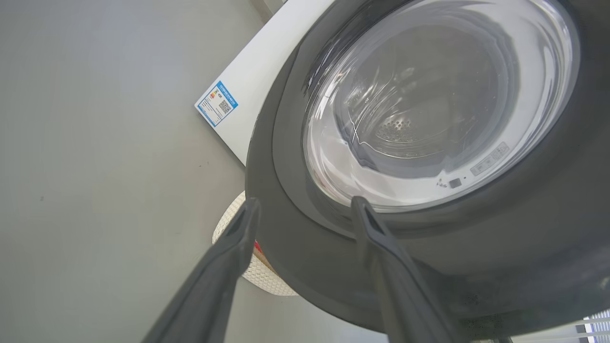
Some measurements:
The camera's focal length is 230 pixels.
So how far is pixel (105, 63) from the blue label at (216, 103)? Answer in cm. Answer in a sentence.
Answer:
The distance from pixel (105, 63) to the blue label at (216, 103) is 25.1 centimeters.
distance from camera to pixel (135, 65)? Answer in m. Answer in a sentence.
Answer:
Pixel (135, 65) lies at roughly 0.552 meters from the camera.
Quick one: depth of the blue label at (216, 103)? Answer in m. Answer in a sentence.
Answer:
The blue label at (216, 103) appears at a camera distance of 0.589 meters.
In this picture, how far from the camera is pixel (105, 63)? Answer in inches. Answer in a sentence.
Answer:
Pixel (105, 63) lies at roughly 19.5 inches from the camera.
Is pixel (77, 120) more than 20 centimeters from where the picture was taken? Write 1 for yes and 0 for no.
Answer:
1
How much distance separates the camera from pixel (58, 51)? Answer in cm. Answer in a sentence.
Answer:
Measured from the camera, pixel (58, 51) is 42.9 centimeters away.
